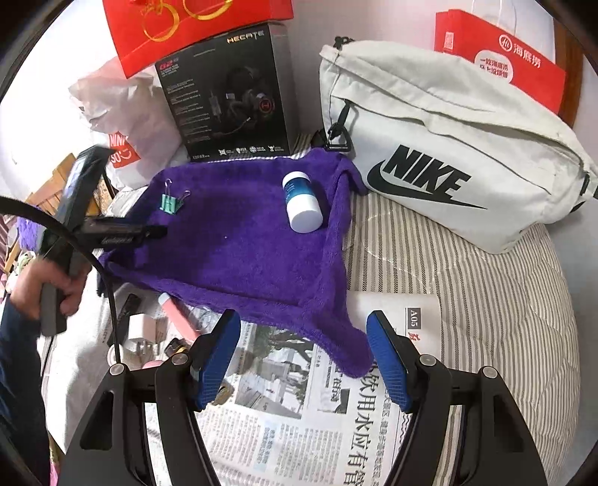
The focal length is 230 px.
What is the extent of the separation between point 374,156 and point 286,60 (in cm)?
23.2

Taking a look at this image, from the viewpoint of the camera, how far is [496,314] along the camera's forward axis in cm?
17.6

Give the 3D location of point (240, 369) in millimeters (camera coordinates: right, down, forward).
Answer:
(-58, 105, 185)

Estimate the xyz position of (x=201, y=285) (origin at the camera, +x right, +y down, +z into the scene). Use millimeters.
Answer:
(-113, 35, 236)

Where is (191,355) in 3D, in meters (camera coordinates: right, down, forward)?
(-0.043, 0.039, 0.075)

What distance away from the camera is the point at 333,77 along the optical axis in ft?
0.688

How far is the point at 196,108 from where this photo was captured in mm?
304

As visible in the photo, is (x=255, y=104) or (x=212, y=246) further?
(x=255, y=104)

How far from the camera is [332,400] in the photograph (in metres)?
0.161

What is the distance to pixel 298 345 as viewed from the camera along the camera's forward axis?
193 millimetres

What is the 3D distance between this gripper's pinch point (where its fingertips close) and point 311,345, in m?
0.077

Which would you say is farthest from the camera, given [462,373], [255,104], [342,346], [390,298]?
[255,104]

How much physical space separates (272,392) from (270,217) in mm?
198

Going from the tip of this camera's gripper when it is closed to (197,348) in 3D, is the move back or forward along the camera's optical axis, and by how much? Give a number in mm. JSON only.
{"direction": "back", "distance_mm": 50}

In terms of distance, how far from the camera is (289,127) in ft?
1.142

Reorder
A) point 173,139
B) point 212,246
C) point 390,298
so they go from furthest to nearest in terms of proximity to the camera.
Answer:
point 173,139, point 212,246, point 390,298

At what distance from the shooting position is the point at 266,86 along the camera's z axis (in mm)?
268

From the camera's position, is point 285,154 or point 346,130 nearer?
point 346,130

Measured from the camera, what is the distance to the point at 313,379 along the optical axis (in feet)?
0.572

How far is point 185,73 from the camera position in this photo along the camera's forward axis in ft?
0.803

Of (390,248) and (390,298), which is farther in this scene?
(390,248)

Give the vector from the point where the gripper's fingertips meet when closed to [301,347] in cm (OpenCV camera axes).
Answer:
(-0.3, 4.6, 6.2)

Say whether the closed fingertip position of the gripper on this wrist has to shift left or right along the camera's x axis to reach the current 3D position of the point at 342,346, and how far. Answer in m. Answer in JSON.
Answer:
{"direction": "right", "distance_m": 0.028}

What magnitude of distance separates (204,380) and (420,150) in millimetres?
249

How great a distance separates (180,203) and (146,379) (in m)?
0.316

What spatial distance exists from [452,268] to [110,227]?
1.172ft

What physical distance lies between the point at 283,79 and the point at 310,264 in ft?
0.930
